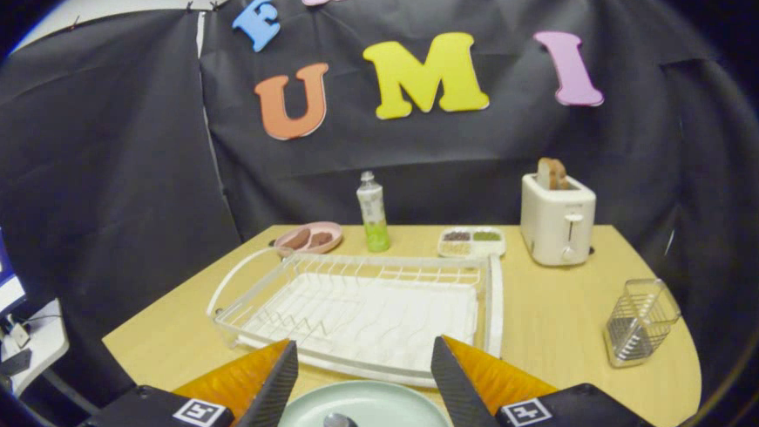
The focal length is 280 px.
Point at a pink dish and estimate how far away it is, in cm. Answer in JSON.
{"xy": [315, 242], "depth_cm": 75.9}
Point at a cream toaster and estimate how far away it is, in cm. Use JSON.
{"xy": [557, 217], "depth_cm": 44.0}
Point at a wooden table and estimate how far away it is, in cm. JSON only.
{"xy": [561, 323], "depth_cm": 34.0}
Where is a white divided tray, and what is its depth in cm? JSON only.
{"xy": [470, 240], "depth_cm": 66.5}
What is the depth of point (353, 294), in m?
0.500
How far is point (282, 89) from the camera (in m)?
0.837
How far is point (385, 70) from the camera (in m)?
0.715
